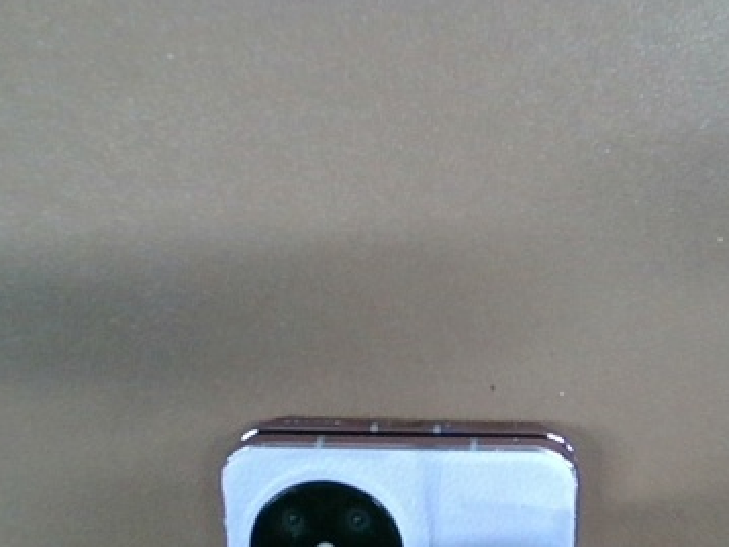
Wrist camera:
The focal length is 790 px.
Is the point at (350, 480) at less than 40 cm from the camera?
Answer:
Yes.
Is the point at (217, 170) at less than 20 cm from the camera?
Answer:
Yes.
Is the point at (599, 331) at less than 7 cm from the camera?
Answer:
No.
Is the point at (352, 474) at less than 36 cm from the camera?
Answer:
Yes.
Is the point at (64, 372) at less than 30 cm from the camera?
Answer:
Yes.
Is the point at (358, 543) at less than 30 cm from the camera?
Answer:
Yes.
